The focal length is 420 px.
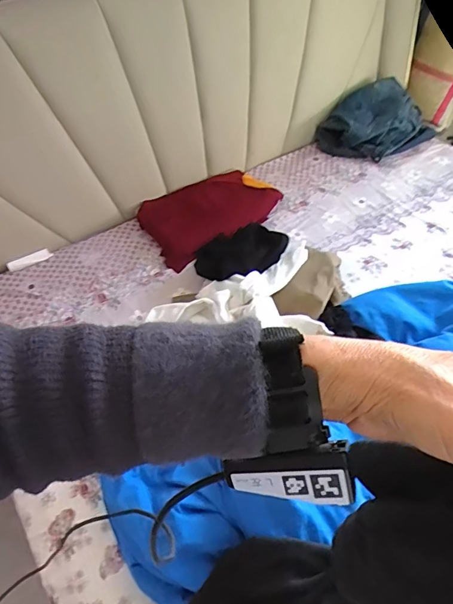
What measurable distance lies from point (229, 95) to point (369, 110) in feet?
1.779

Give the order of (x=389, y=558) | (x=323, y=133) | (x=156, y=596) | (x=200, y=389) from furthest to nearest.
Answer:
(x=323, y=133) → (x=156, y=596) → (x=389, y=558) → (x=200, y=389)

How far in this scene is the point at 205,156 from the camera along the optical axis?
1.436 m

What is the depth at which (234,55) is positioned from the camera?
1.320m

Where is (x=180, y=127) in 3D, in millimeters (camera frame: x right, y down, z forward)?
(-145, -547, 1302)

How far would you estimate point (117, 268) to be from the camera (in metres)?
1.262

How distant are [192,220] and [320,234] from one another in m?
0.408

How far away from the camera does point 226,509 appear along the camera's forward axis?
670 millimetres

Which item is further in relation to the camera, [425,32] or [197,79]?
[425,32]

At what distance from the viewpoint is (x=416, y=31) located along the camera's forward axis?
1.638 m

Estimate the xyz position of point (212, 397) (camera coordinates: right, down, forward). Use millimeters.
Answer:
(-7, 46, 198)

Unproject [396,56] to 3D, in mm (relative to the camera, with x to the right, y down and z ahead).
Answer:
(677, -976, 1654)

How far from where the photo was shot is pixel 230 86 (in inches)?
53.75

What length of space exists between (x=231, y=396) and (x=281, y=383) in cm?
2.5

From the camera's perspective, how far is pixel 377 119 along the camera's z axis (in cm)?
151.5

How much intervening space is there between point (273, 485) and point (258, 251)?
3.079 ft

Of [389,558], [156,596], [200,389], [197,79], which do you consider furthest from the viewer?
[197,79]

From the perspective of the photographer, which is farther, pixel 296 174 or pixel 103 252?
pixel 296 174

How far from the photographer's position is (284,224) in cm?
135.7

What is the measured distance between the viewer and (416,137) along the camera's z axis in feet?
5.226

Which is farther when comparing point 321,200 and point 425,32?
point 425,32

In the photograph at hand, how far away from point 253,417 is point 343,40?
1.651 metres

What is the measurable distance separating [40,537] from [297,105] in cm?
151.7
